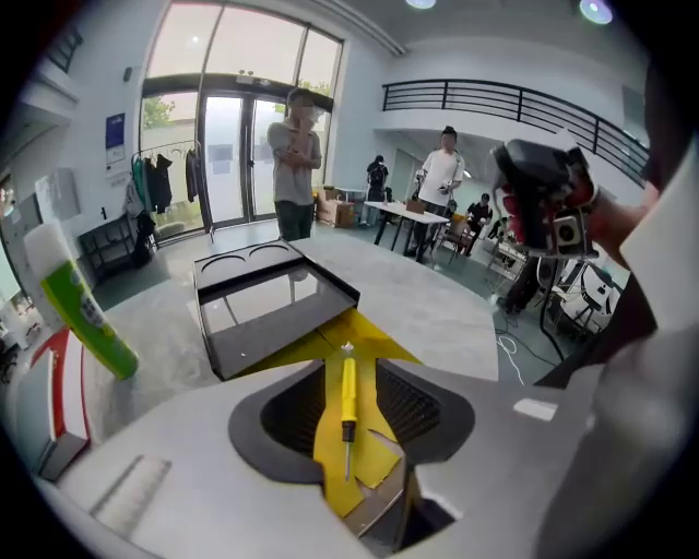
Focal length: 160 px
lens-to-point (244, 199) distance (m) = 2.6
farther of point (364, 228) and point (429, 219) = point (364, 228)
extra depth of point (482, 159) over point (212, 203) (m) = 1.1
